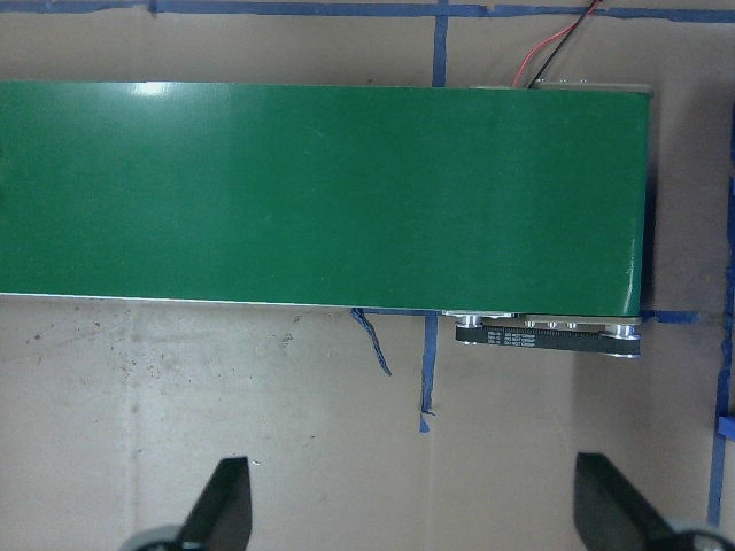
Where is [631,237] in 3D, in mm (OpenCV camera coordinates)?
(176, -26, 361)

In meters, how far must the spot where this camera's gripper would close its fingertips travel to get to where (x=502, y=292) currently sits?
0.223

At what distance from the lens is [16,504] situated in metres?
0.460

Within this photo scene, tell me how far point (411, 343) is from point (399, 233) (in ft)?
0.377

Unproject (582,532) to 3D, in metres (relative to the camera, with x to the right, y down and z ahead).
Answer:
(0.056, 0.067, 0.140)

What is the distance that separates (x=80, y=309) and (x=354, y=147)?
0.273m

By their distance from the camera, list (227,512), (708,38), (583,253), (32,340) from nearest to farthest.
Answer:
(227,512) → (583,253) → (708,38) → (32,340)

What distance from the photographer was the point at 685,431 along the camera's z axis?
43.6 cm

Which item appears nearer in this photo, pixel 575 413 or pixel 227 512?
pixel 227 512

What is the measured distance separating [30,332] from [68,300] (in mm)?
44

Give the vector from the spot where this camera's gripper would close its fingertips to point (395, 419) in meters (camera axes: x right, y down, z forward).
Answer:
(0.010, 0.062, 0.285)

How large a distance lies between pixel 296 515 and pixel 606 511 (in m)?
0.378

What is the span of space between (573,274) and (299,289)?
187mm

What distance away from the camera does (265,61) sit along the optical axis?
43.3 centimetres

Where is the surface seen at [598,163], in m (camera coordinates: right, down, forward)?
(0.154, -0.075, 0.359)

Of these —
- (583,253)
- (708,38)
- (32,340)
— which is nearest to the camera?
(583,253)

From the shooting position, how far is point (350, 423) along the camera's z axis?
1.465ft

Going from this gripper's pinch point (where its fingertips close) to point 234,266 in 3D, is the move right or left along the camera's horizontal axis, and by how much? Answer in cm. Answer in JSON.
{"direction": "left", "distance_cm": 10.5}

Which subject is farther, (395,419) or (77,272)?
(395,419)

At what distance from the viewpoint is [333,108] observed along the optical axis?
14.26 inches

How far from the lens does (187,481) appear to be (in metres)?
0.454

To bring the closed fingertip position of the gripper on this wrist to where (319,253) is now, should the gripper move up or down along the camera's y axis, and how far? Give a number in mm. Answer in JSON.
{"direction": "up", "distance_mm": 73}

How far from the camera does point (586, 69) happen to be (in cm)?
42.5

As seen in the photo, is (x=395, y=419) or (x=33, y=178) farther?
(x=395, y=419)

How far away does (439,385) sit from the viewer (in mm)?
442

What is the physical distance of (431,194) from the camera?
36.4 centimetres

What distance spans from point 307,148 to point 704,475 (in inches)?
16.25
